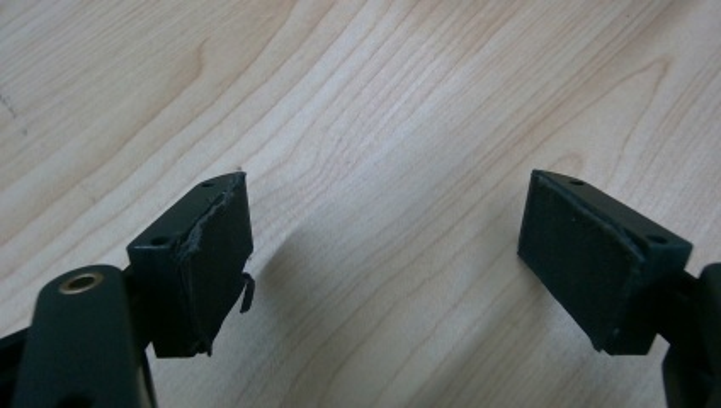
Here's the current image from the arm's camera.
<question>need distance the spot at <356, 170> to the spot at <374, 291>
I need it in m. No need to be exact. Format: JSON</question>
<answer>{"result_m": 0.04}</answer>
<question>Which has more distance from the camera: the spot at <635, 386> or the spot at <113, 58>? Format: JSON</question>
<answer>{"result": "spot at <113, 58>"}</answer>
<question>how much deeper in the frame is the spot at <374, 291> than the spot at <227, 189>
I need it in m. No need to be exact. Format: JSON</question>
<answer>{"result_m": 0.02}</answer>
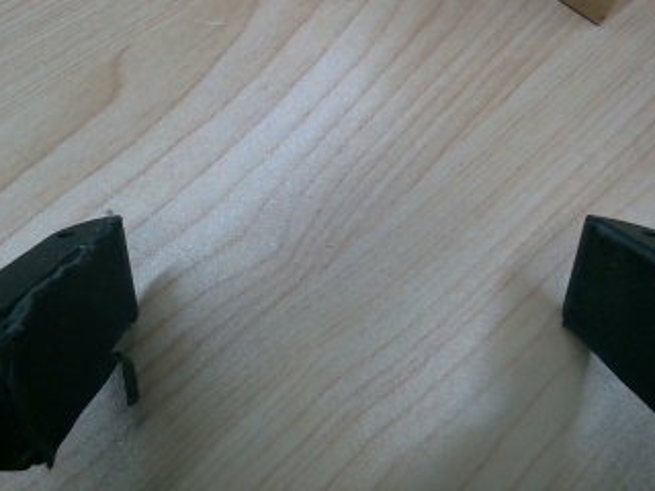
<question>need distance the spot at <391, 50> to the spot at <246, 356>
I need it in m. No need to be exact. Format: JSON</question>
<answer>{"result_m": 0.09}</answer>
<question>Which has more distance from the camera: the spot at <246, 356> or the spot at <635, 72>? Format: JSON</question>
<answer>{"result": "spot at <635, 72>"}</answer>
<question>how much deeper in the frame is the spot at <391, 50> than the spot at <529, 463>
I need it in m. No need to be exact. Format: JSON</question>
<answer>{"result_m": 0.04}</answer>
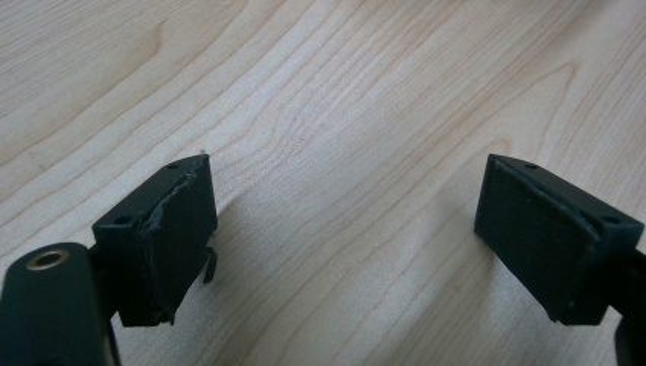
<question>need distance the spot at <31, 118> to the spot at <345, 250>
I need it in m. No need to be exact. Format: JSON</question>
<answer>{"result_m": 0.12}</answer>
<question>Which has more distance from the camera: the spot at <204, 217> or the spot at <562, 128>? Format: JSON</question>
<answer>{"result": "spot at <562, 128>"}</answer>
